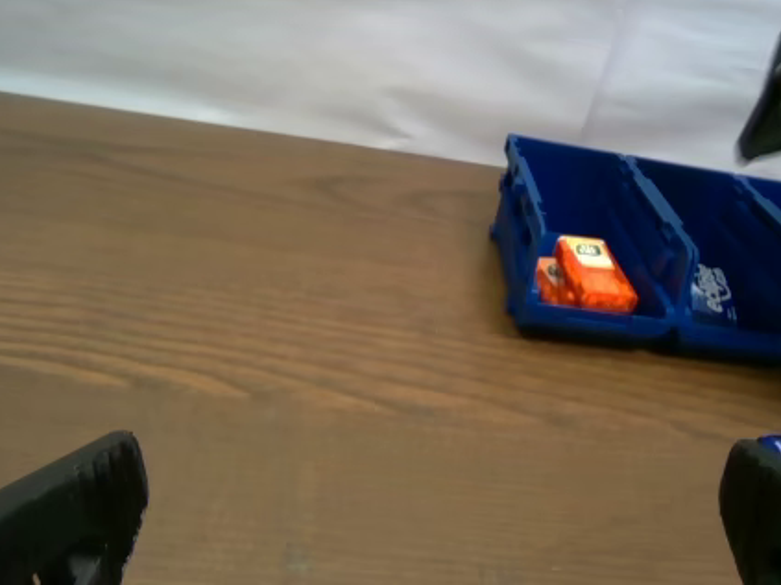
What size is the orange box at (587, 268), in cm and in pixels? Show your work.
Actual size ~ 6.1 cm
Opposite edges: (568, 237), (614, 311)
Size in the image = sqrt((614 - 568)**2 + (311 - 237)**2) = 87 px
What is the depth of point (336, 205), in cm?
50.0
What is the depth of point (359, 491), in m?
0.278
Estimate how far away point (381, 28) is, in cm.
54.0
